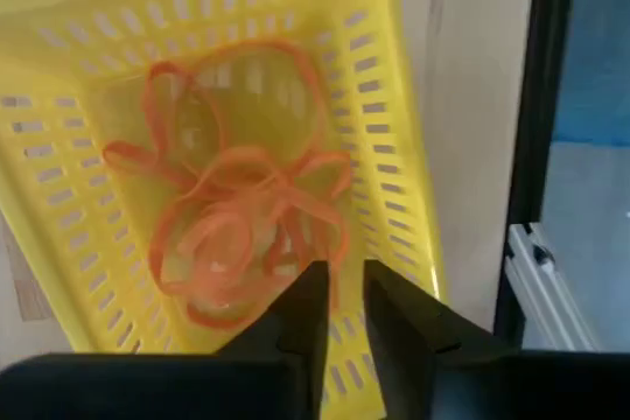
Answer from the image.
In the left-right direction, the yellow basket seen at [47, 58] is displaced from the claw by 0.088m left.
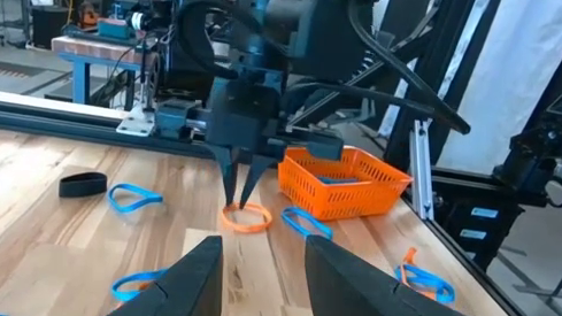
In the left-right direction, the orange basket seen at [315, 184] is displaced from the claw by 0.083m right.
